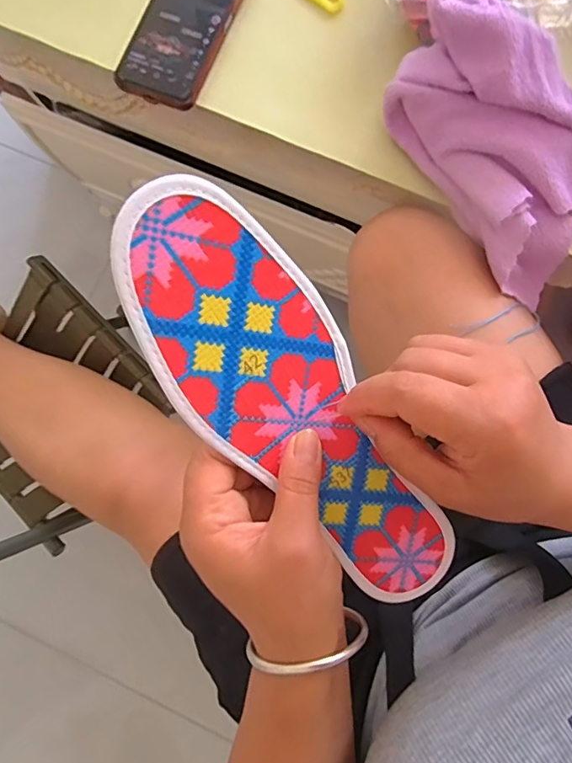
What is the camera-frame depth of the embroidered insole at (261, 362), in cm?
25.2
